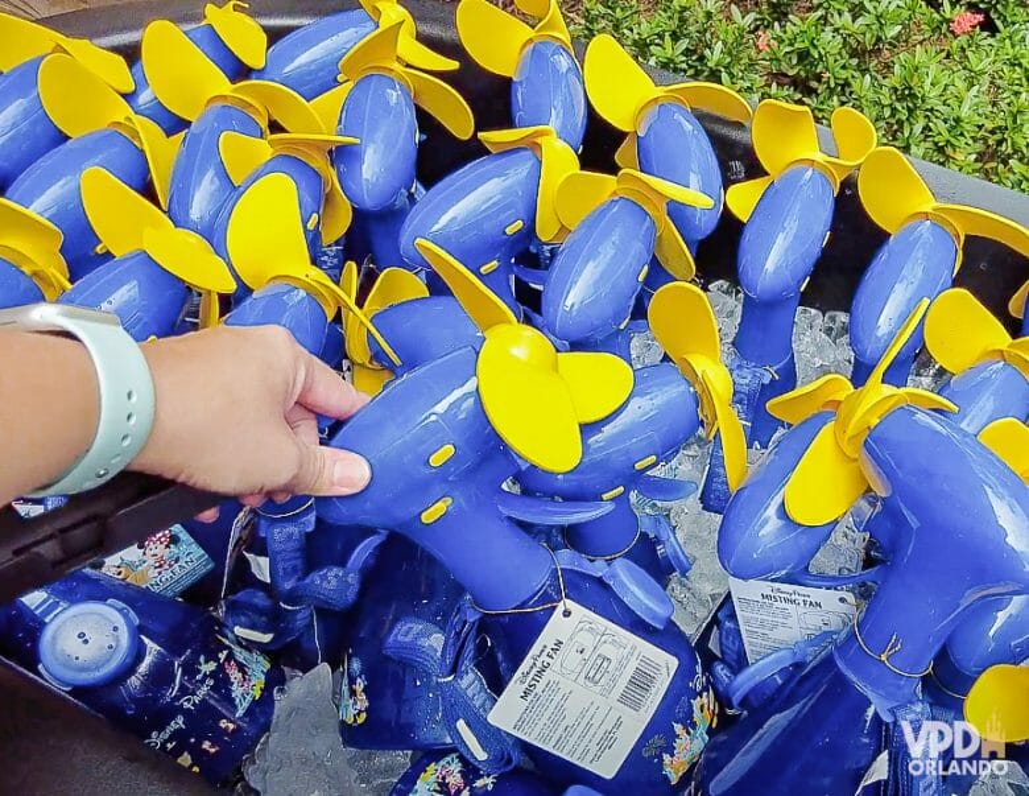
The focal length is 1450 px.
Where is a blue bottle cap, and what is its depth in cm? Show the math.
Location: (89, 644)
Edges: (40, 664), (136, 623)
Span in the image = sqrt((136 - 40)^2 + (664 - 623)^2) = 104 px
True span ≈ 4.7 cm
Distance from the camera = focal length * true span / span in the image = 1450 * 4.7 / 104 = 65.5 cm
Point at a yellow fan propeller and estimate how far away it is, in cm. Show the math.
Location: (533, 375)
Edges: (420, 240), (581, 460)
Span in the image = sqrt((581 - 420)^2 + (460 - 240)^2) = 273 px
True span ≈ 11.0 cm
Distance from the camera = focal length * true span / span in the image = 1450 * 11.0 / 273 = 58.4 cm
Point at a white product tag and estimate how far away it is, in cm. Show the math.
Location: (585, 691)
Edges: (505, 730), (662, 650)
Span in the image = sqrt((662 - 505)^2 + (730 - 650)^2) = 176 px
True span ≈ 7.9 cm
Distance from the camera = focal length * true span / span in the image = 1450 * 7.9 / 176 = 65.1 cm
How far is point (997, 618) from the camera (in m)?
0.604
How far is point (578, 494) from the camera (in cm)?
64.0
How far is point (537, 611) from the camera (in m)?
0.655
